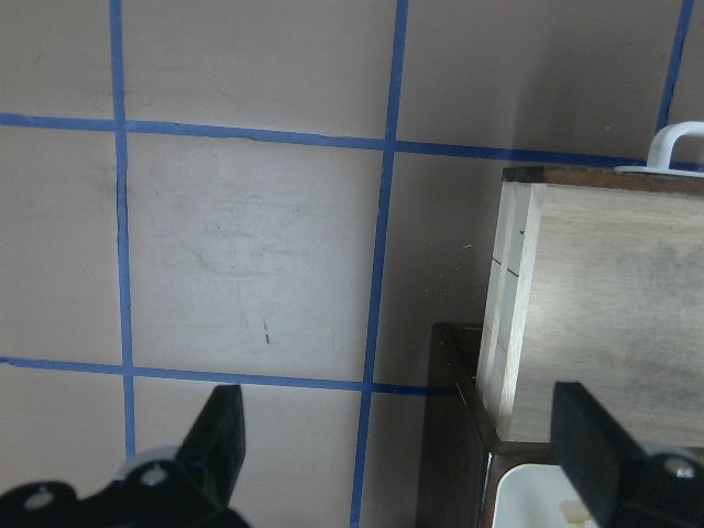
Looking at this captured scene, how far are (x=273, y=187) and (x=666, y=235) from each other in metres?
0.316

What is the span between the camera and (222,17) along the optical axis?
434mm

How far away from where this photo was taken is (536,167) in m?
0.293

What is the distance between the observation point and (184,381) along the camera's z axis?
51.5 cm

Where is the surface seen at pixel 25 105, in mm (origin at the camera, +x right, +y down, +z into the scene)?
(-295, -139, 451)

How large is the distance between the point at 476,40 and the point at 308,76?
147 millimetres

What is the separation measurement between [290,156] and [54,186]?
21.9cm

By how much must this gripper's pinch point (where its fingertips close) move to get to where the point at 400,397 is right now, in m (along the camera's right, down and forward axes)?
(0.029, 0.098, 0.361)

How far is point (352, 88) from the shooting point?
448 mm

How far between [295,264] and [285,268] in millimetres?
10

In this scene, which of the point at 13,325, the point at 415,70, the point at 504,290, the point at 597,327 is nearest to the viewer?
the point at 504,290

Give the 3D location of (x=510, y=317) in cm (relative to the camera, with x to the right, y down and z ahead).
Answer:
(9.3, 3.4, 31.9)

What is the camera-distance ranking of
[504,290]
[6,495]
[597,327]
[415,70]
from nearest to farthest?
[6,495], [504,290], [597,327], [415,70]

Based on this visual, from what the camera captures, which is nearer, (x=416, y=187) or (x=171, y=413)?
(x=416, y=187)

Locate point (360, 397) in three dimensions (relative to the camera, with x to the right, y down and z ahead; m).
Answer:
(-0.001, 0.137, 0.520)

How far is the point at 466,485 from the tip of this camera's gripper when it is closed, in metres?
0.216

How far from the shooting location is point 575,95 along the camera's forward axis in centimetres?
45.0

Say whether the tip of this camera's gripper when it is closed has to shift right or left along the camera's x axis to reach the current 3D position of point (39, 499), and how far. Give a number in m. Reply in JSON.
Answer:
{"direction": "left", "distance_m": 0.068}

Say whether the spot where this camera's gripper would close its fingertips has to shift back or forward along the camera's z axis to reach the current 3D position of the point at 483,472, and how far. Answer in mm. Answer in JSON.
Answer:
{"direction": "forward", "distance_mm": 145}

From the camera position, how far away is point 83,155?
462mm

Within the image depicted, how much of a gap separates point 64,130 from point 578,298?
45.1 centimetres

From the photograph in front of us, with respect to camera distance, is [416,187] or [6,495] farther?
[416,187]

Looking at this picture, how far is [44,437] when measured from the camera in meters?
0.531

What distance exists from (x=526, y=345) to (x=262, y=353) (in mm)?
258

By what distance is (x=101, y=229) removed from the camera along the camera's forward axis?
47.8 centimetres

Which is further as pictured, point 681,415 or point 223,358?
point 223,358

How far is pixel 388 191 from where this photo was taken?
1.542ft
